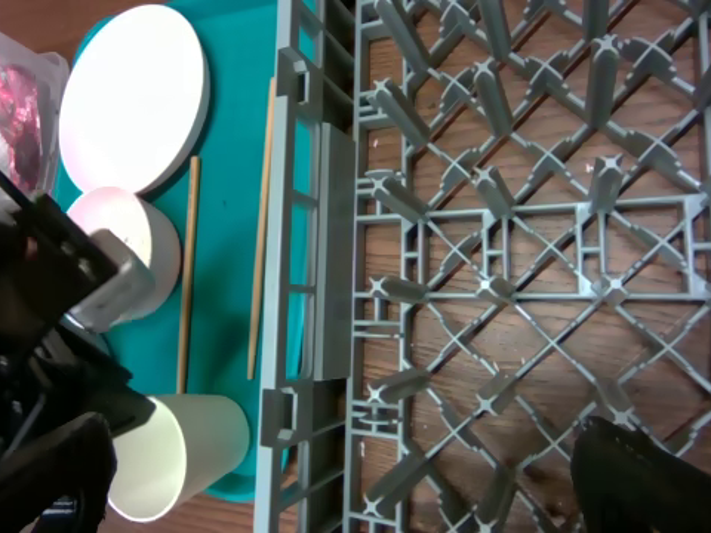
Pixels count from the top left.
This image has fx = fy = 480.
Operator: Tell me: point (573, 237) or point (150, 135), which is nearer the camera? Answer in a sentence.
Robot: Point (573, 237) is closer to the camera.
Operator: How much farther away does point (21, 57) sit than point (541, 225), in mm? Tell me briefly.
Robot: 171 millimetres behind.
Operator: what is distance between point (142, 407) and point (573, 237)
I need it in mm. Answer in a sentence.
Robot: It comes to 274 millimetres.
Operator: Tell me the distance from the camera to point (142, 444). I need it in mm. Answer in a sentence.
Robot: It's roughly 314 millimetres from the lens.
